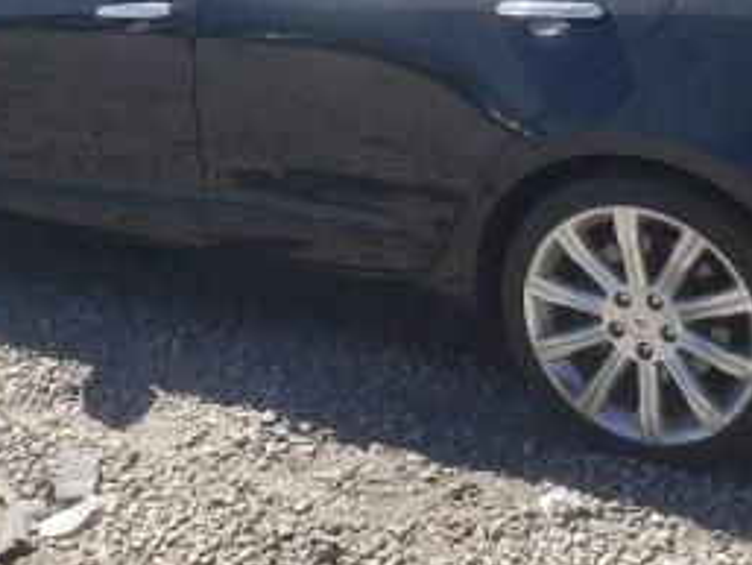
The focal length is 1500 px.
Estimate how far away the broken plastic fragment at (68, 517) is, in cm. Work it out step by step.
Edge pixels: (36, 537), (103, 504)
True size ≈ 16.3 cm
Size in the image = √((103 - 36)² + (537 - 504)²) = 75 px
Distance from the camera = focal length × true size / size in the image = 1500 × 16.3 / 75 = 326.0 cm
